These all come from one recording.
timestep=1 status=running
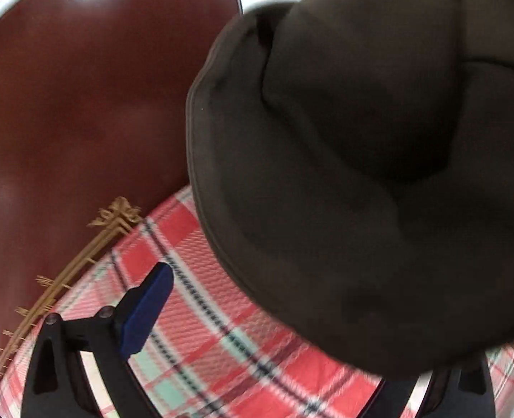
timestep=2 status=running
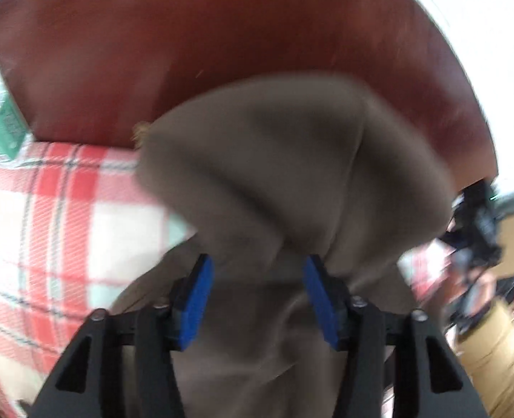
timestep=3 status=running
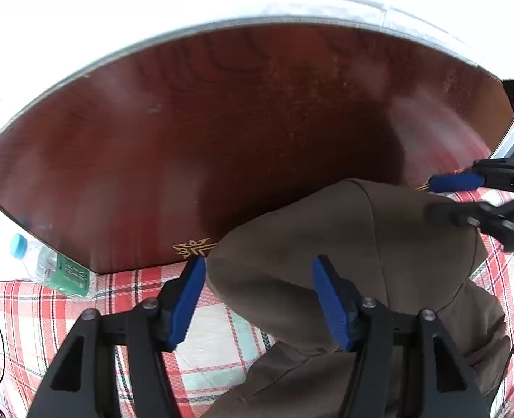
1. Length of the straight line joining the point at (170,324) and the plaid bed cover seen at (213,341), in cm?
20.5
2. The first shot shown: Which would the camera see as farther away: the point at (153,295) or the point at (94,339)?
point at (153,295)
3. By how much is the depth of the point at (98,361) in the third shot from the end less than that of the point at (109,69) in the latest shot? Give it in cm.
2.7
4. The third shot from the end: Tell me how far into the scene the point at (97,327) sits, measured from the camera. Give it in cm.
5.8
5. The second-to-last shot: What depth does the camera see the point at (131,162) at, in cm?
21.6
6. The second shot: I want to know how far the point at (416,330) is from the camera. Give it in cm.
5.8
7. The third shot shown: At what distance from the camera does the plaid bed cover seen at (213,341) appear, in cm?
22.9
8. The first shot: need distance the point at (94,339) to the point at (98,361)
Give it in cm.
1.0
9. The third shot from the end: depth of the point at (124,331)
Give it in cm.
6.1
